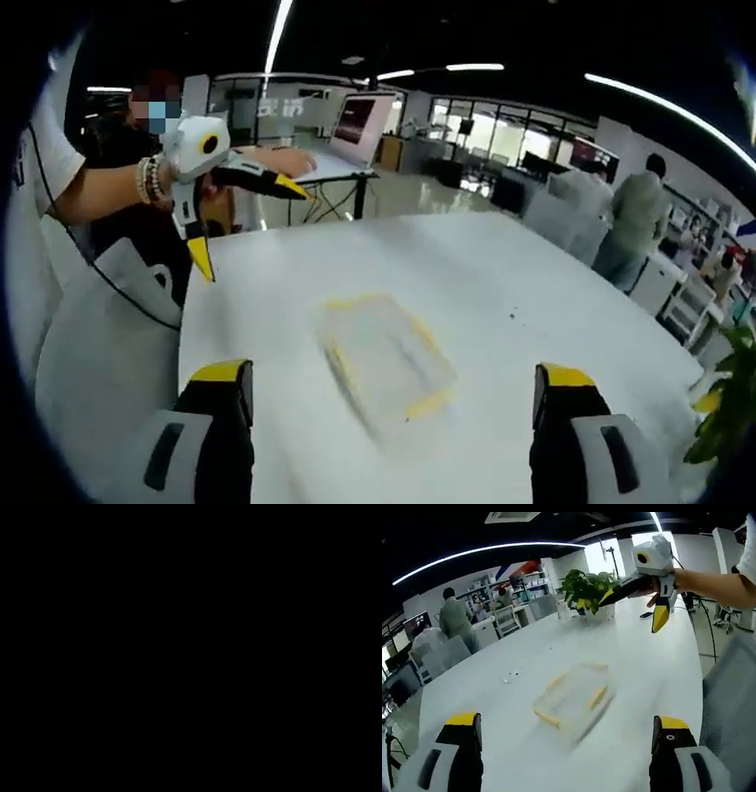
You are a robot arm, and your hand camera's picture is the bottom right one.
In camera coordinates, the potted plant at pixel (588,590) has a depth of 73.8 cm.
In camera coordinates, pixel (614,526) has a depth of 392.7 cm.
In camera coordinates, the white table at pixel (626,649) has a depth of 51.5 cm.
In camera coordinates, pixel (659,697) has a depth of 28.8 cm.
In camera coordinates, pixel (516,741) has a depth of 27.4 cm.
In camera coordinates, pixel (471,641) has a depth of 161.9 cm.
